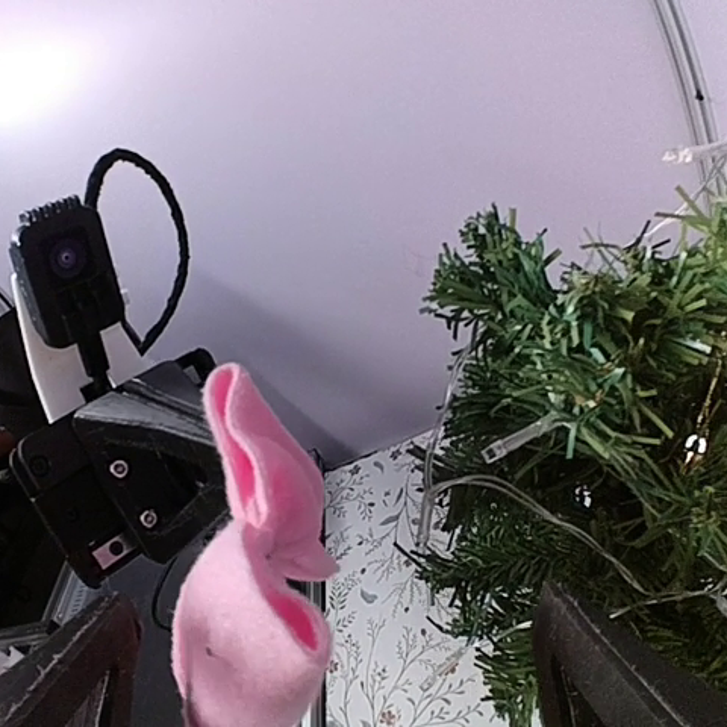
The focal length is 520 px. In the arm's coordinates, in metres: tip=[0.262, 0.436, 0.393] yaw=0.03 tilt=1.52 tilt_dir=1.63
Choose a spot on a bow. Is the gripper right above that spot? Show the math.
Bow: at (249, 606)
Where the gripper would land: (333, 624)
Offset right in the picture ≈ -0.009 m
Offset up in the picture ≈ -0.002 m
Picture right, in the arm's axes = (cos(yaw), sin(yaw)) = (cos(0.03), sin(0.03)) = (1.000, 0.030)
Picture up, in the arm's axes = (-sin(yaw), cos(yaw)) = (-0.030, 1.000)
Move = offset right × picture right + offset up × picture up = -0.009 × (1.000, 0.030) + (-0.002) × (-0.030, 1.000) = (-0.009, -0.002) m
New position = tip + move = (0.262, 0.436) + (-0.009, -0.002) = (0.253, 0.434) m
Distance to move = √((-0.009)² + (-0.002)²) = 0.009 m
Lined up (within 0.02 m)? 0.009 < 0.02, so yes
